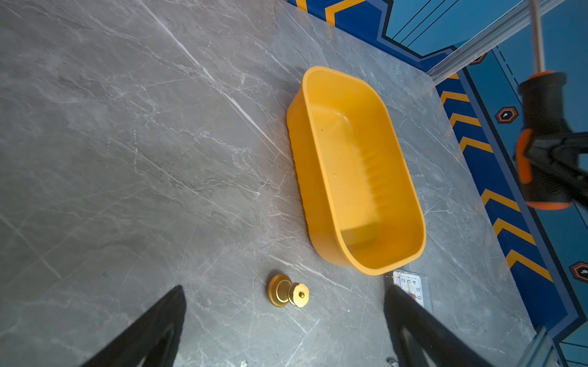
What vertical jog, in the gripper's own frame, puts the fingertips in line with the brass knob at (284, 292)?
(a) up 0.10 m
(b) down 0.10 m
b

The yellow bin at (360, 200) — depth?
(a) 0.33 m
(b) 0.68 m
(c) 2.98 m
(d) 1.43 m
a

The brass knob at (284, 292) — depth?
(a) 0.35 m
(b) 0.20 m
b

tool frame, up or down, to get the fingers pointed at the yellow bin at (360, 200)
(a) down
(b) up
a

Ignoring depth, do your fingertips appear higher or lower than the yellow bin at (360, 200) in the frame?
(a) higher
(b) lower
b

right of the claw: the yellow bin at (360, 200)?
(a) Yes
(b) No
a

